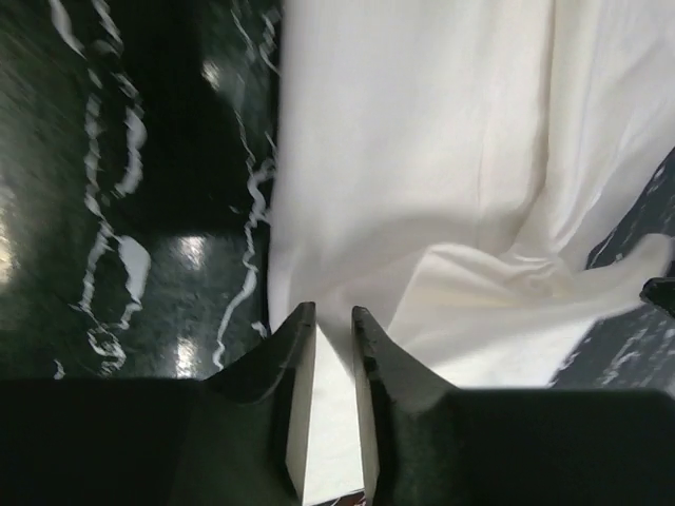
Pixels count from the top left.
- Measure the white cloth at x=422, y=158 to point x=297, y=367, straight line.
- 4.5 in
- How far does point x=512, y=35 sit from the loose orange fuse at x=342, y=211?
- Not in this picture
